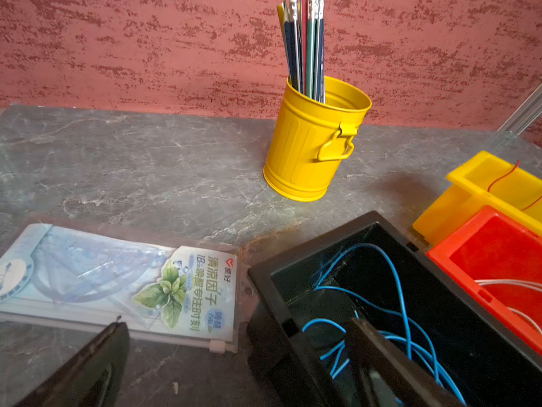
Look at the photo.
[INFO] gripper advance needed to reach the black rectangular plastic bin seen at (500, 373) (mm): 10
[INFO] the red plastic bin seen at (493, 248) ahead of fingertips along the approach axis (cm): 10.7
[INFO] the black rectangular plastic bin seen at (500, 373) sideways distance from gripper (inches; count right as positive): 5.8
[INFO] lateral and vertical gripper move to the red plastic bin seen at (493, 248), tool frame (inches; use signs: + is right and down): (9.3, 1.7)
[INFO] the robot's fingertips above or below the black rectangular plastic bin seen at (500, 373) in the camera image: above
